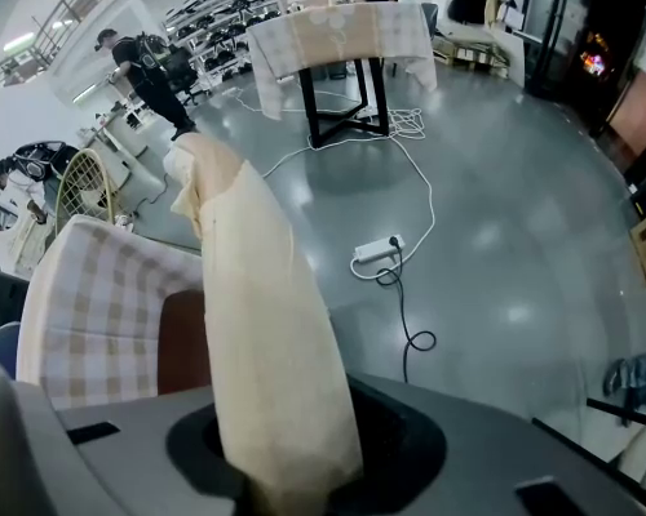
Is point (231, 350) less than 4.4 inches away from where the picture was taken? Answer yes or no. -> yes
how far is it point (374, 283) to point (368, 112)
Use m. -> 1.223 meters
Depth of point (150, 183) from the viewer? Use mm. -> 1516 millimeters
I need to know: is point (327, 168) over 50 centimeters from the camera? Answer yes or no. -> yes
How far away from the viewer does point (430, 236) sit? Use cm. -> 77.4 centimeters
